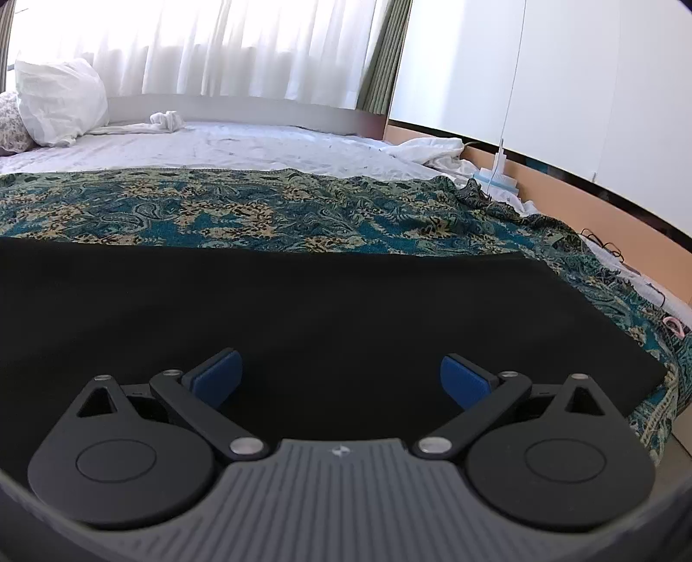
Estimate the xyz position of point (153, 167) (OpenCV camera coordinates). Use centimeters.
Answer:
(-32.8, -18.8, 46.9)

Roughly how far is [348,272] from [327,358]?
8.9cm

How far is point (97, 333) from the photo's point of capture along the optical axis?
12.9cm

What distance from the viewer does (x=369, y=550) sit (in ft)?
0.106

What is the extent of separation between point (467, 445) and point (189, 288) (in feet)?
0.581

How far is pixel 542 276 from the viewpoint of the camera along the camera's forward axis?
0.999 feet

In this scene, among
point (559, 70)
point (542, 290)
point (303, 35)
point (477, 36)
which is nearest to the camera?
point (542, 290)

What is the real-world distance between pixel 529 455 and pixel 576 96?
3.331 feet

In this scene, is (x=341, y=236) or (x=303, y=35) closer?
(x=341, y=236)

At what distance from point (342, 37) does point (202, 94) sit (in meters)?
0.792

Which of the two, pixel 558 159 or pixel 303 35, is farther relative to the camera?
pixel 303 35

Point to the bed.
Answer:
[260, 143]

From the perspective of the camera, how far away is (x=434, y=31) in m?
1.115

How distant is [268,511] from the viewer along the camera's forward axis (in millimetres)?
39

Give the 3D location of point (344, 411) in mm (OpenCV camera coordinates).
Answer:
(1, 62, 139)

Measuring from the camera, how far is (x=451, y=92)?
1092 mm

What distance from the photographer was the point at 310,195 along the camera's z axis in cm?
44.6

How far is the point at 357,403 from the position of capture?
14.3 cm
